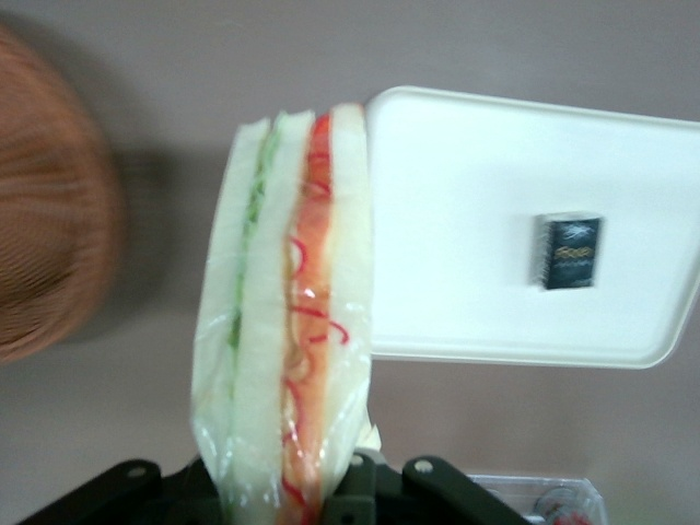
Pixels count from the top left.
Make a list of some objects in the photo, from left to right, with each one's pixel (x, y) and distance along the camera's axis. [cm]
1. brown wicker basket: [61, 206], 36.5 cm
2. white tray: [461, 182], 40.1 cm
3. clear plastic container: [548, 501], 53.1 cm
4. small black box: [568, 246], 40.7 cm

